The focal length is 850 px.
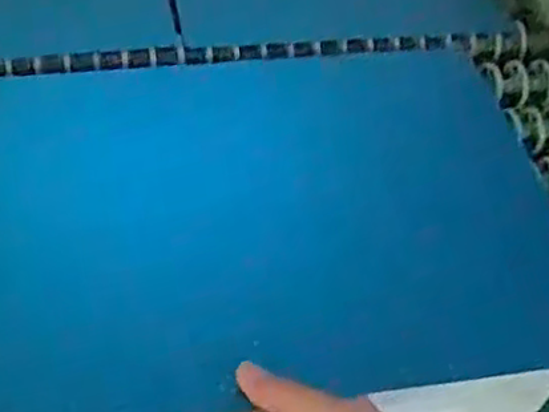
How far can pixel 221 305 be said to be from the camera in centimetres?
67.6

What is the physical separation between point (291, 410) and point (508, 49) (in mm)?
441

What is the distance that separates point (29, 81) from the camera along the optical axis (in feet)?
2.318

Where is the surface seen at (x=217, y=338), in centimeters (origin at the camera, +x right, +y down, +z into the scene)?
(-4.5, 10.3, 67.1)

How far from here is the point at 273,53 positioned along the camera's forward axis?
30.04 inches

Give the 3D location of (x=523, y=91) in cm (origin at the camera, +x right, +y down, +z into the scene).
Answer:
(21.9, -10.2, 77.1)

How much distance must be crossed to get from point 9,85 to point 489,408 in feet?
2.041

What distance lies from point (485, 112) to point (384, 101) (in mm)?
85

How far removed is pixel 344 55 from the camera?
776 millimetres

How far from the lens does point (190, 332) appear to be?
0.668 metres

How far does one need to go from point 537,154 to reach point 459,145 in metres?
0.076

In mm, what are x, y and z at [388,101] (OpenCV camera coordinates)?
(98, -90, 743)

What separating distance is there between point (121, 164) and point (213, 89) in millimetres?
104

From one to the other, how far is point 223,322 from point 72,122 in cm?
20.9

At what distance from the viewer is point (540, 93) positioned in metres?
0.771

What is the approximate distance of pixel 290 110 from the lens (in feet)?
2.423

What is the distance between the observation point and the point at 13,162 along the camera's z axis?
67.7cm

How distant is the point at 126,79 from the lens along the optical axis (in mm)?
722
